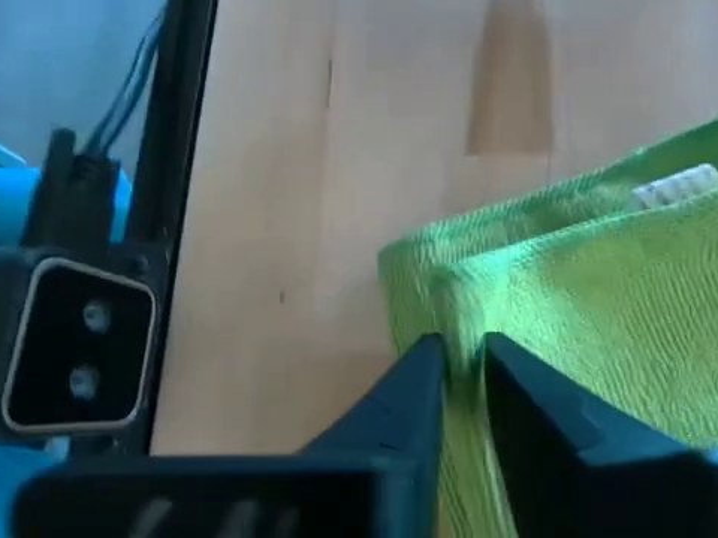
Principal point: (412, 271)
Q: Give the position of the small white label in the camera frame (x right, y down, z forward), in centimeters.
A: (8.0, -2.6, 13.6)
